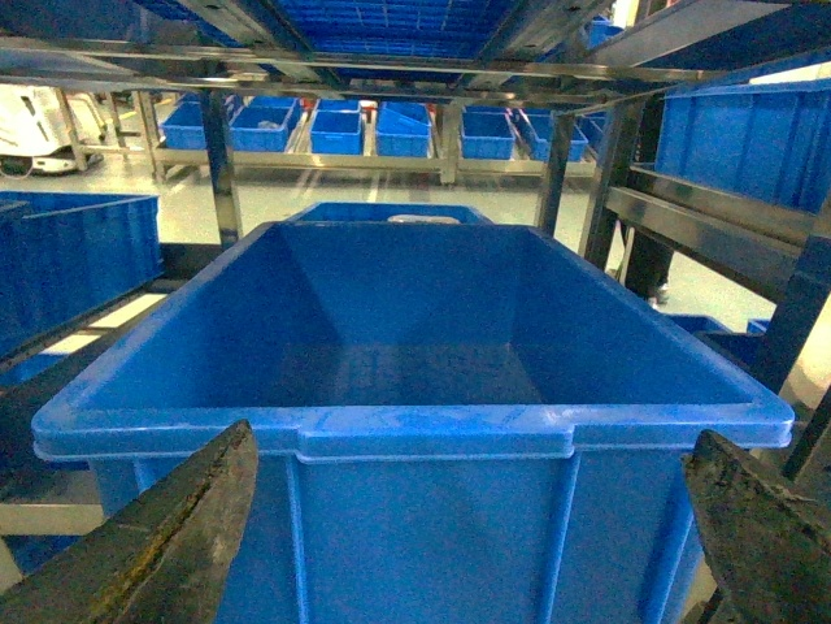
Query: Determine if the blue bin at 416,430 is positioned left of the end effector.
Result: yes
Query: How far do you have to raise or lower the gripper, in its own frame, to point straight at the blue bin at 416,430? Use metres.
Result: down by 0.082 metres
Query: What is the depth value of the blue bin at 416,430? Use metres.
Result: 0.222 metres
